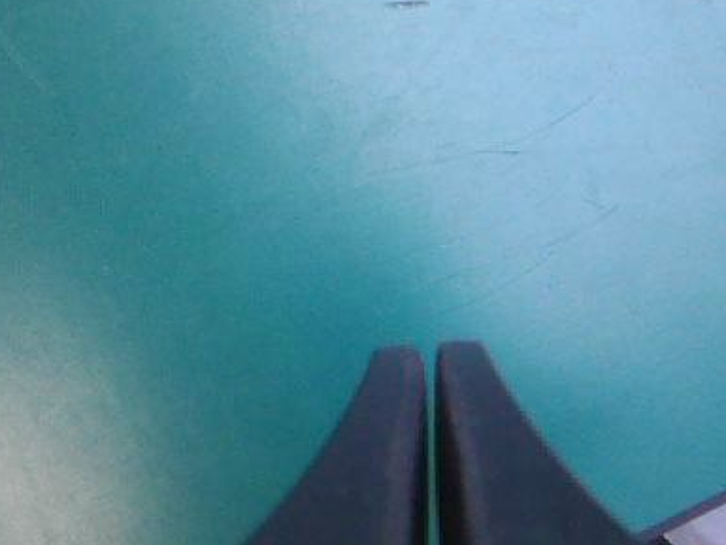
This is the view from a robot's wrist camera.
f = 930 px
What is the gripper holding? Nothing
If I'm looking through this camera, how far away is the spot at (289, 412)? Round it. Approximately 21 cm.
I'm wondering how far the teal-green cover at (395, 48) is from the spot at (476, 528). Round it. My estimate is 14 cm.
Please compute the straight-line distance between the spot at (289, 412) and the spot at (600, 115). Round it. Straight line: 10 cm.
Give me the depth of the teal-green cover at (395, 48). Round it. Close to 21 cm.
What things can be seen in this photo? A teal surface, two dark gripper fingers and a dark-edged pale object in the bottom right corner.
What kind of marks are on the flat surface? Thin, dark scratches or scuffs
